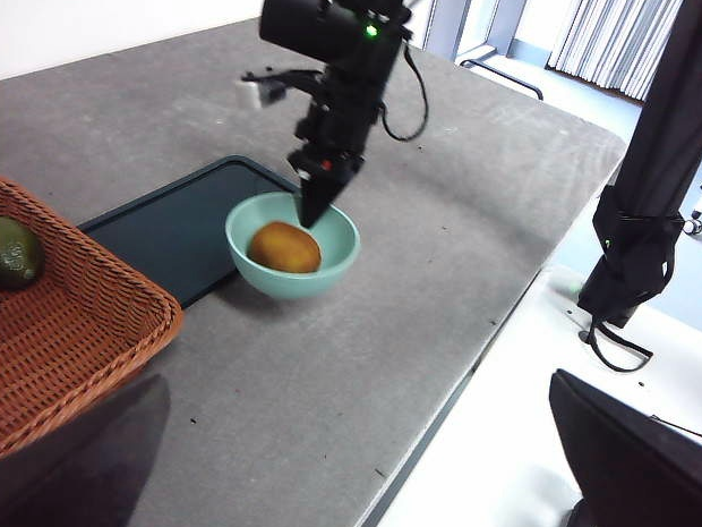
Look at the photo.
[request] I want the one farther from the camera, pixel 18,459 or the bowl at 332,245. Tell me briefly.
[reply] The bowl at 332,245, by depth.
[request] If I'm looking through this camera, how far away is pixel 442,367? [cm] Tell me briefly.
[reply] The depth is 50.4 cm.
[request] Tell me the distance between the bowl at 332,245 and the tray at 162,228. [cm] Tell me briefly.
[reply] They're about 19.6 cm apart.
